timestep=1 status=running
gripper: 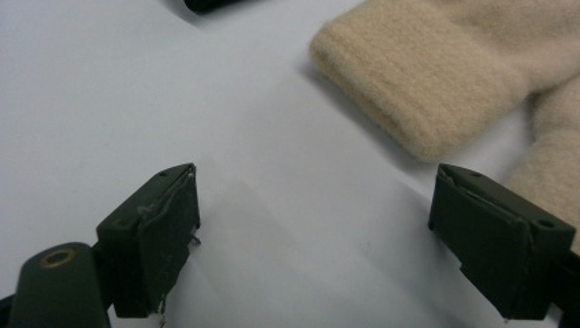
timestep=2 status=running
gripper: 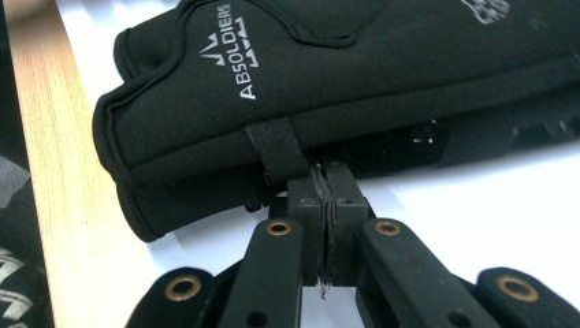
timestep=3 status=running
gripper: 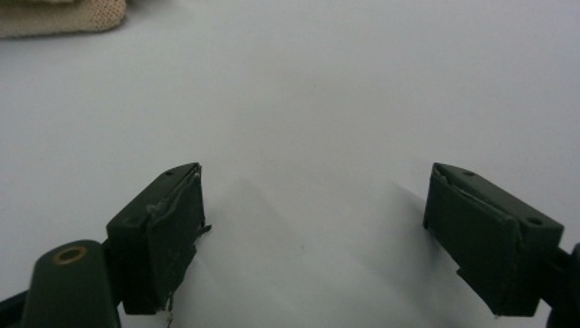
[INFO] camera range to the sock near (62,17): 6 inches
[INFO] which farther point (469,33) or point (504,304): point (469,33)
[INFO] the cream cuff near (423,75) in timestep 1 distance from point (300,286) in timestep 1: 3 inches
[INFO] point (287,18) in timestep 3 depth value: 6 inches
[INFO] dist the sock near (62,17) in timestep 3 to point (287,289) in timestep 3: 6 inches
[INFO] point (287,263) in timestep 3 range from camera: 4 inches
